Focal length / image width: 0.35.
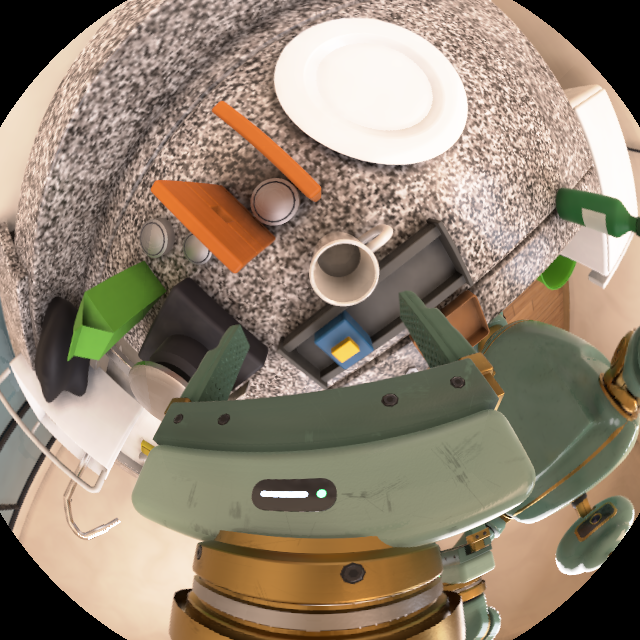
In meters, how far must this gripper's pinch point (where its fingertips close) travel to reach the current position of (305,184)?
0.09

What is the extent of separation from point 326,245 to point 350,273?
101 millimetres

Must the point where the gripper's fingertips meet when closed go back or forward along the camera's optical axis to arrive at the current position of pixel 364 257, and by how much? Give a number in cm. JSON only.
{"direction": "forward", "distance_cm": 10.9}

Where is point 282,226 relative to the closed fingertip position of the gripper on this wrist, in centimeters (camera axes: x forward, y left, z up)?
(12.1, 4.9, 12.3)

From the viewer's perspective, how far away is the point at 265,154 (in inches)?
4.74

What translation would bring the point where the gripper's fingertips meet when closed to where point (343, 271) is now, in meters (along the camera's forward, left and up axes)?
(0.145, -0.032, 0.066)

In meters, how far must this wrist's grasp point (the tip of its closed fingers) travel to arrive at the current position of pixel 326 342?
0.15

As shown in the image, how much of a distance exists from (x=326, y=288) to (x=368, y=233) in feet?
0.28

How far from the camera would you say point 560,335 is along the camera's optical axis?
0.905 ft

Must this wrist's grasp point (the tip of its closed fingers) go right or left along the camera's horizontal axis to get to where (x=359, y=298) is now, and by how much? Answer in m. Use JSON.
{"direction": "right", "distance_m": 0.042}

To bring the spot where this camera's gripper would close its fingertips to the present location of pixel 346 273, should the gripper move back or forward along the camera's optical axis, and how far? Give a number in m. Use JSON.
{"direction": "forward", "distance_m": 0.147}

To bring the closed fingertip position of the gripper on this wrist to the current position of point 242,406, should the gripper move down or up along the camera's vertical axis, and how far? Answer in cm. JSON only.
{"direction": "down", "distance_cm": 2.7}

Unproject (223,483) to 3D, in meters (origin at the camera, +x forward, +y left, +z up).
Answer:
(0.041, 0.024, -0.040)

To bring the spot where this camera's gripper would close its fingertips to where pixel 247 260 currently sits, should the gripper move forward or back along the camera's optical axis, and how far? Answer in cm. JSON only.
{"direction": "forward", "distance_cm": 1.9}

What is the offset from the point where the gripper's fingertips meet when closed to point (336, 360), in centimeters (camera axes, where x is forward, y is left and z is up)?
(16.6, -2.4, -5.7)

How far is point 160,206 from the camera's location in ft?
0.81

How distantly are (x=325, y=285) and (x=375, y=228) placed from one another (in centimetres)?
9.1

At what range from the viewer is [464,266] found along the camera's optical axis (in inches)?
10.11

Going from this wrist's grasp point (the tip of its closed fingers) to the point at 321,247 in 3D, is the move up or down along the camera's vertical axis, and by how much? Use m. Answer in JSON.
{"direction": "up", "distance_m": 0.070}

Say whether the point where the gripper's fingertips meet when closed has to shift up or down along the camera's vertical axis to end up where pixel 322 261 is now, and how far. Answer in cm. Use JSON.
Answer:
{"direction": "up", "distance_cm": 7.8}
